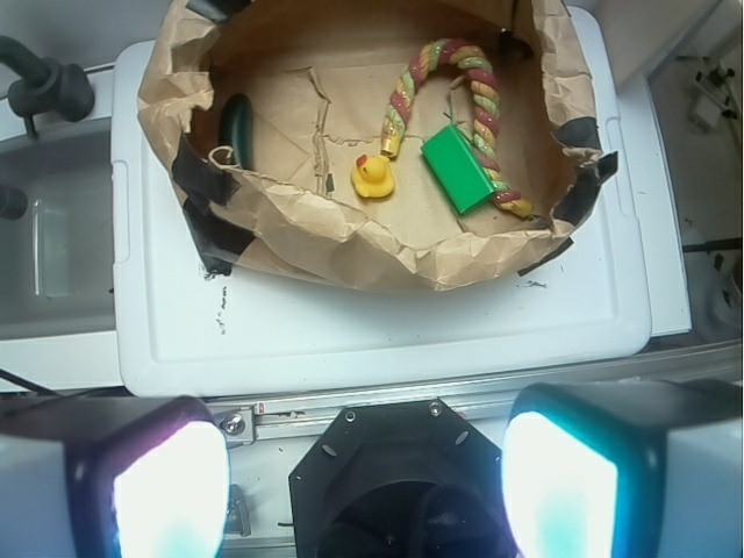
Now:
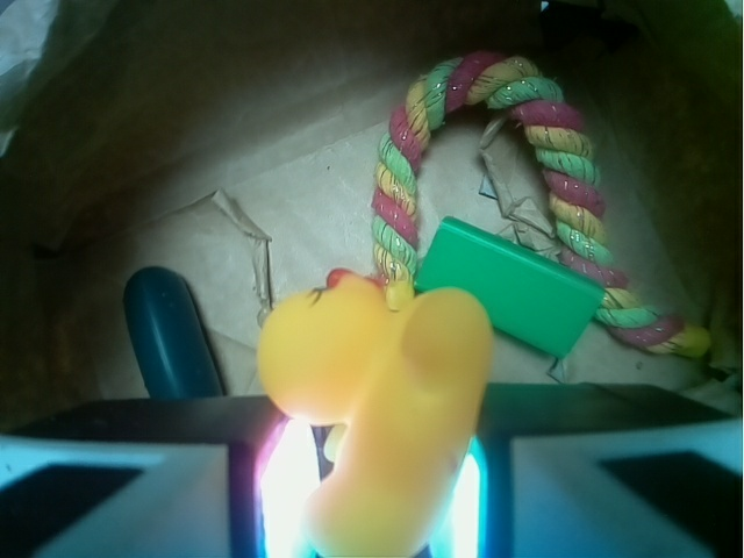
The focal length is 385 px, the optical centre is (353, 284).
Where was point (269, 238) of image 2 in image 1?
[330, 101]
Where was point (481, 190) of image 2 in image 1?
[445, 111]
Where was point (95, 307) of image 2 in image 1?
[223, 107]
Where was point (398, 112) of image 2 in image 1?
[415, 56]
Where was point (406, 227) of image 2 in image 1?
[403, 112]
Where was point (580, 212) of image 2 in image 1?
[485, 129]
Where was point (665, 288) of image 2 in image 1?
[520, 184]
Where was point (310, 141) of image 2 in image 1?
[366, 59]
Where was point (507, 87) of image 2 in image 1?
[468, 58]
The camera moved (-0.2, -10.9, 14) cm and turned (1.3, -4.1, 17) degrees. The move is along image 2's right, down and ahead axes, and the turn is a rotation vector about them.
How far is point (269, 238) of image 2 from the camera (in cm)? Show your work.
Match in image 1: (330, 101)
Lens distortion: small
With the camera's turn undone = (330, 101) rotated by (-1.3, 4.1, -17) degrees = (307, 123)
Disparity in y = 123 − 238 = -115 px
Pixels from centre = 123 − 284 = -161 px
Depth = (focal length × move down − pixels from centre × move ahead) / disparity = (385 × (-10.9) − (-161) × 14) / (-115) = (-4196.5 − (-2254)) / (-115) = -1942.5 / (-115) = 16.9 cm
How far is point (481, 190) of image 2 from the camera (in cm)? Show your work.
Match in image 1: (445, 111)
Lens distortion: small
With the camera's turn undone = (445, 111) rotated by (-1.3, 4.1, -17) degrees = (419, 95)
Disparity in y = 95 − 190 = -95 px
Pixels from centre = 95 − 284 = -189 px
Depth = (focal length × move down − pixels from centre × move ahead) / disparity = (385 × (-10.9) − (-189) × 14) / (-95) = (-4196.5 − (-2646)) / (-95) = -1550.5 / (-95) = 16.3 cm
